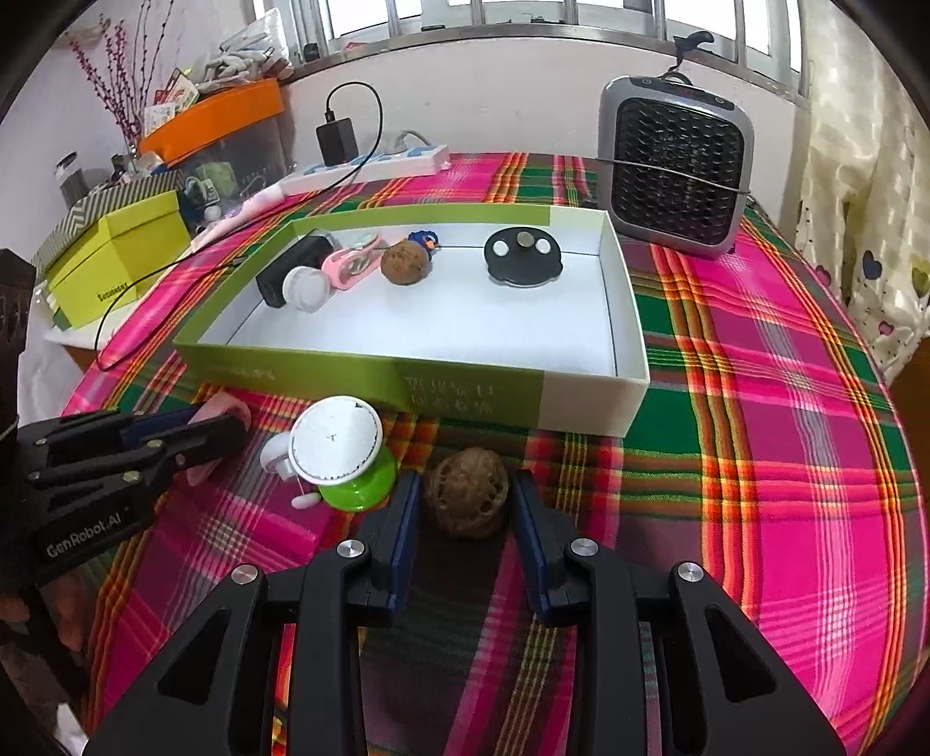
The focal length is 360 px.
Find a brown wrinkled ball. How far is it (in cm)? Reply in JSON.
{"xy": [466, 492], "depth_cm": 10.2}
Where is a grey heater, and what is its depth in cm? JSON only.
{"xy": [673, 145], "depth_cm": 16.6}
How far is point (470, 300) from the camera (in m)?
0.20
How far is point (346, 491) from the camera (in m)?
0.11
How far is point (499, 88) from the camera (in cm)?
40.1
